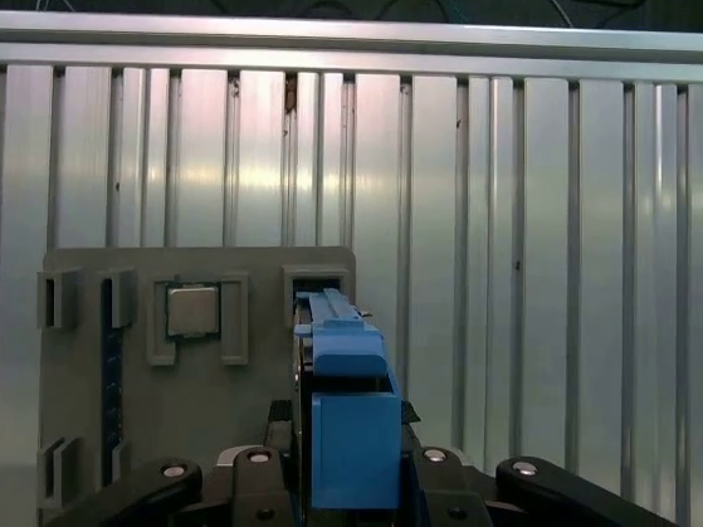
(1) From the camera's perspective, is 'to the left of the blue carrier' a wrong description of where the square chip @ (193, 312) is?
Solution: no
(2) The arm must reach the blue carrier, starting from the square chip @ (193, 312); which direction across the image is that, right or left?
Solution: right
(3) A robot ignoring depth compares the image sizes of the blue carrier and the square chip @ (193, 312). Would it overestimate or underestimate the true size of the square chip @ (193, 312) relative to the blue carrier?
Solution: underestimate
